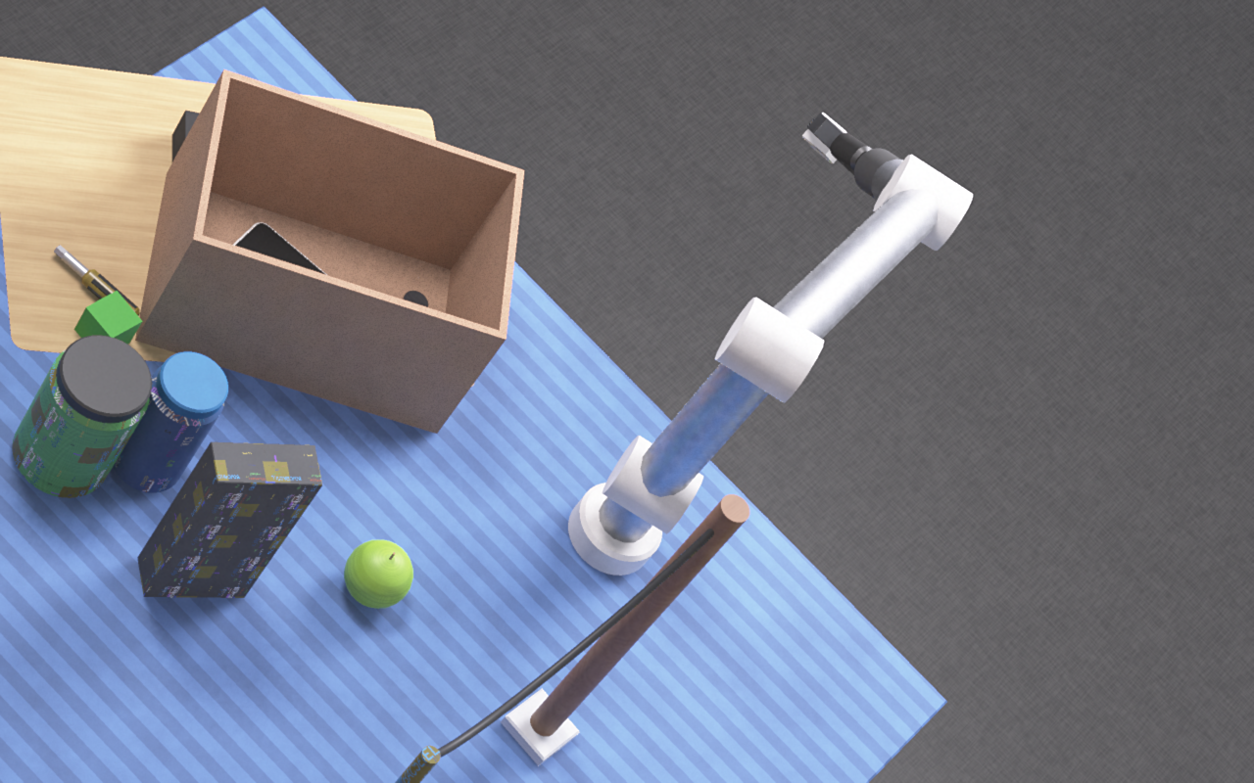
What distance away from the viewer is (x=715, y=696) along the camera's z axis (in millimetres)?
3184

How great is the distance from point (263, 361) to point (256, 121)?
0.225 meters

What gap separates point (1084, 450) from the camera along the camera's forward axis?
15.282 ft

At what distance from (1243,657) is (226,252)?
2033mm

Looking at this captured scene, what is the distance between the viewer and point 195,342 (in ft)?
10.219

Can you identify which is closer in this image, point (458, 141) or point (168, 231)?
point (168, 231)

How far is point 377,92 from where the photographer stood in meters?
4.460

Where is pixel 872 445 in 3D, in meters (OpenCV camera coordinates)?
(0.326, 0.072, 4.499)

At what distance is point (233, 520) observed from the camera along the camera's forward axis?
2.889 meters

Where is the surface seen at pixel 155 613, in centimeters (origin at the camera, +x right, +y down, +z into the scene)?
(-41.4, 19.5, 297.5)

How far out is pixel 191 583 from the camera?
9.761 ft

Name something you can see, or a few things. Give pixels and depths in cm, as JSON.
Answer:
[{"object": "block", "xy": [109, 319], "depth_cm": 307.2}, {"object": "jar", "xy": [82, 416], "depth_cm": 289.6}]

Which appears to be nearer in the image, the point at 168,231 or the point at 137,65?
the point at 168,231

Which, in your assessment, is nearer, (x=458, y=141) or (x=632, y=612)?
(x=632, y=612)

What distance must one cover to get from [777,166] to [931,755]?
0.899 m

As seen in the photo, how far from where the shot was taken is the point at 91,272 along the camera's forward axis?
3116mm

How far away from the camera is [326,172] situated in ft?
10.525

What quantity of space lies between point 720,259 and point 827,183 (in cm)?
24.9
